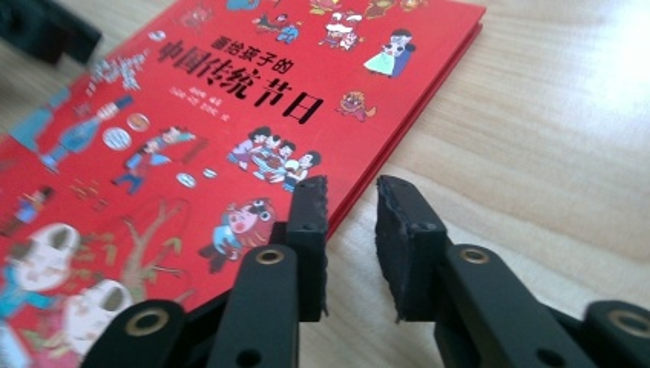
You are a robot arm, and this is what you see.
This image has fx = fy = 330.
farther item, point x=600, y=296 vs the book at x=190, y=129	book at x=190, y=129
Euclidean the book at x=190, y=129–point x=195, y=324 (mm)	101
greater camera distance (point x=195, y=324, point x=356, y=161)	point x=356, y=161
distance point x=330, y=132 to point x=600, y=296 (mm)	96
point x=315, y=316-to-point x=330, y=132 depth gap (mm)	44
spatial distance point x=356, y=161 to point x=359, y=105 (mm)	29
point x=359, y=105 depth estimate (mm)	127
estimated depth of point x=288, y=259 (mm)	66
